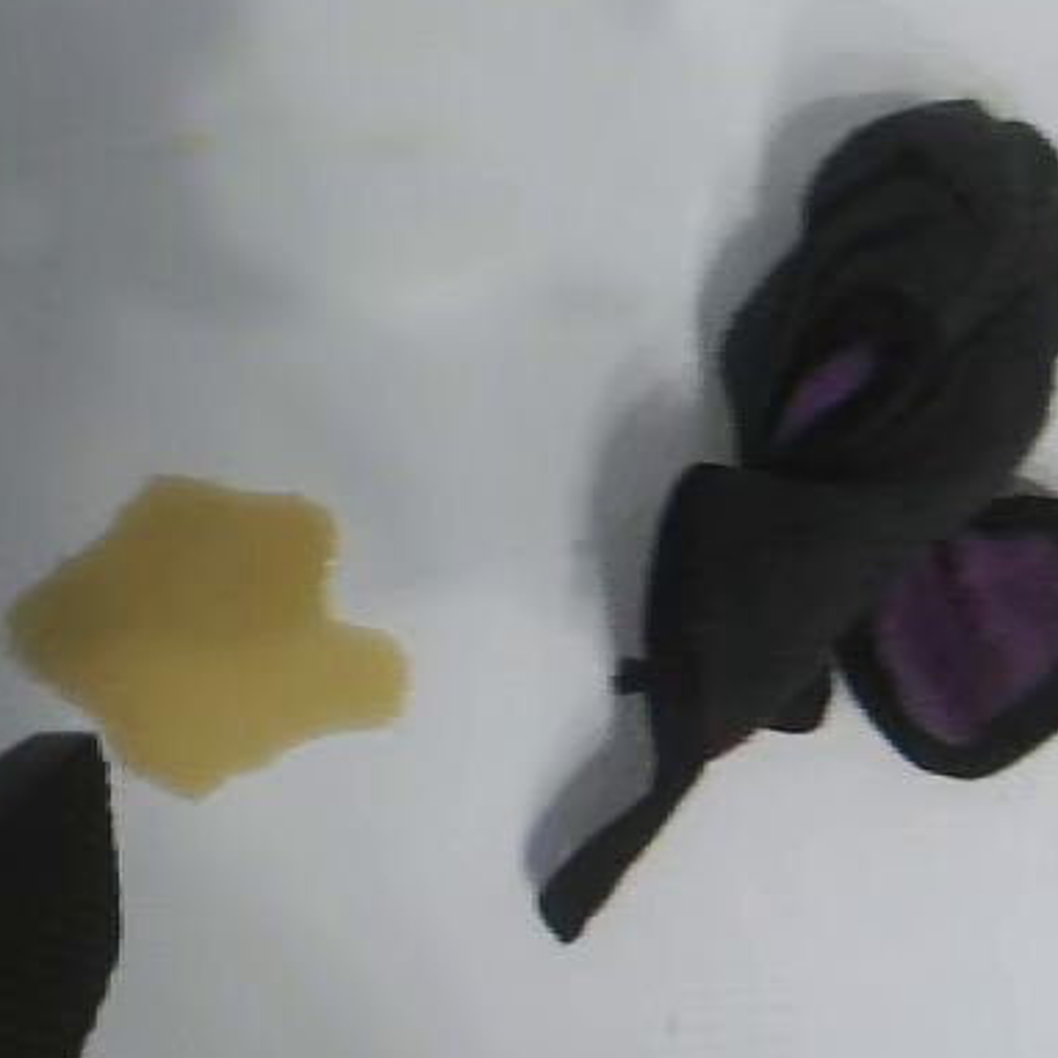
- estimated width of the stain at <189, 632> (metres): 0.058
